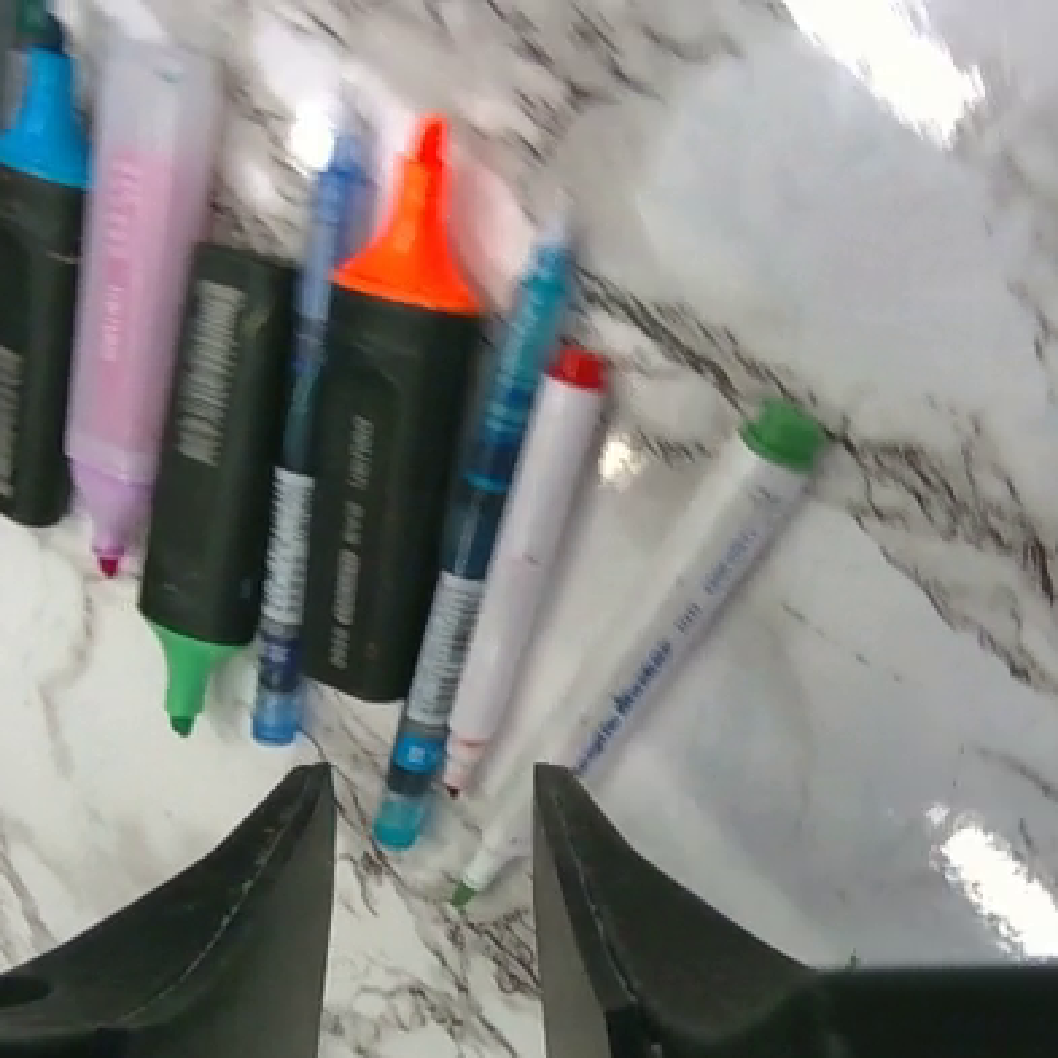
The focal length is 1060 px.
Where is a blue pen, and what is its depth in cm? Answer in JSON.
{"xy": [526, 348], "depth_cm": 17.0}
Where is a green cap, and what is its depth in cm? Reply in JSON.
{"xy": [782, 432], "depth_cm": 15.4}
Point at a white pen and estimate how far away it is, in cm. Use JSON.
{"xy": [747, 499], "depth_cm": 15.6}
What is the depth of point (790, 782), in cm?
17.6
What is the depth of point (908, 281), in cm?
14.8
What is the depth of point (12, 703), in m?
0.268
